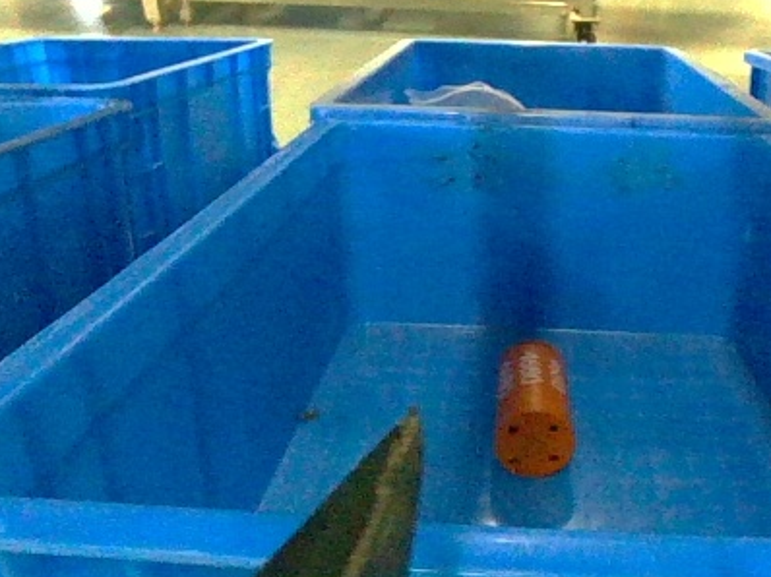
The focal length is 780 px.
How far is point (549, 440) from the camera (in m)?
0.42
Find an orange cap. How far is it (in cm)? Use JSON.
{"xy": [533, 409], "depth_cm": 41.8}
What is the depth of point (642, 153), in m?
0.54
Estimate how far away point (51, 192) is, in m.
0.49
